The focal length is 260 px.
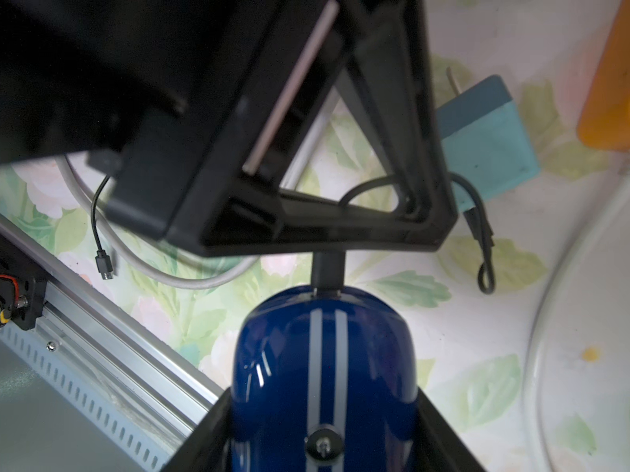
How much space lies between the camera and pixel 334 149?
0.163 metres

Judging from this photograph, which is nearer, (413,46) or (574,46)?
(413,46)

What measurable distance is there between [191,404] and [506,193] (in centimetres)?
27.7

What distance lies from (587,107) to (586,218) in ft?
0.160

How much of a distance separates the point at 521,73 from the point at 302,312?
152 millimetres

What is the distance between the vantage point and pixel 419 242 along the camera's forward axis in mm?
87

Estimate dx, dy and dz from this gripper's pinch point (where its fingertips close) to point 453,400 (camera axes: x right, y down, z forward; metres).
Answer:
(0.084, 0.043, 0.069)

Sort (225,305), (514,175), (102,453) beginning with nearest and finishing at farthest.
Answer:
1. (514,175)
2. (225,305)
3. (102,453)

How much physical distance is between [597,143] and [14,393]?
0.529 m

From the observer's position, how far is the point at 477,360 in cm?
15.4

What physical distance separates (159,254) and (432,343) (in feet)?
0.694

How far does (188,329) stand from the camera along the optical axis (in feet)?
0.719

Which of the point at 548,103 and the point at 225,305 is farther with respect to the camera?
the point at 225,305

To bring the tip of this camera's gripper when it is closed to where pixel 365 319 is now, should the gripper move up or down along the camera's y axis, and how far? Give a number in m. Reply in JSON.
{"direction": "up", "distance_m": 0.034}

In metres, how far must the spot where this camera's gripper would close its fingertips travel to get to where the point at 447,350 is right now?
0.103

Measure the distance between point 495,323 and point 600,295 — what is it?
1.96 inches

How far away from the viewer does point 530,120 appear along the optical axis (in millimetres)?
131

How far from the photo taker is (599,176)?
4.91 inches

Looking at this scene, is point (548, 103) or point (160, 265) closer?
point (548, 103)

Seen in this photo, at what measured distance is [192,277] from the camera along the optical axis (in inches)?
8.24

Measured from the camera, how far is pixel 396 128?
6.9 cm

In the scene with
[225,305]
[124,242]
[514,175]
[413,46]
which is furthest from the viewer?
[124,242]

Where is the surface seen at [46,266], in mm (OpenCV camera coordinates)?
(-260, 28, 262)

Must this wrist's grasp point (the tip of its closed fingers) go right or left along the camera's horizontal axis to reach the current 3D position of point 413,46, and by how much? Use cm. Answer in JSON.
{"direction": "right", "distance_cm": 1.8}

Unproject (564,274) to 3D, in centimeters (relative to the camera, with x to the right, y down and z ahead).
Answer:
(13.1, 1.9, 13.4)

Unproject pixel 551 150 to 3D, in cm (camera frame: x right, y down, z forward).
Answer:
(11.7, -3.9, 12.9)

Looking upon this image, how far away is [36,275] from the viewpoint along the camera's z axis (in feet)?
0.841
